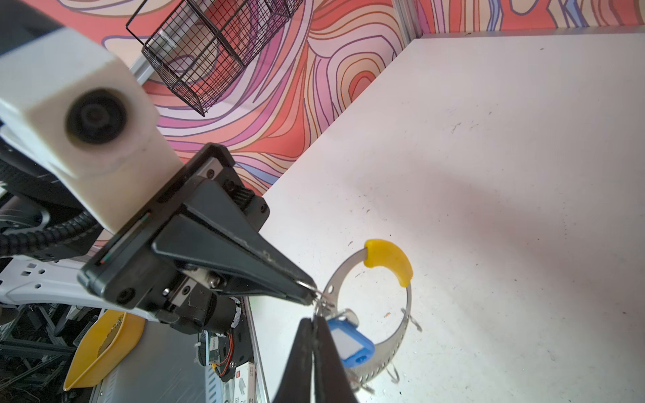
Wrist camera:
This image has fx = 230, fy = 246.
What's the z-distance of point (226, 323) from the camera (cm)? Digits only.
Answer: 42.7
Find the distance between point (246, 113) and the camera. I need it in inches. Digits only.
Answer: 23.4
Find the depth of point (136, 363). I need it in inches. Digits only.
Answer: 22.6
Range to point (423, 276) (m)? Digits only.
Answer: 0.300
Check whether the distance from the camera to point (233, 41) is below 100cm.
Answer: yes
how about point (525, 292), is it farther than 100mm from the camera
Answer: yes
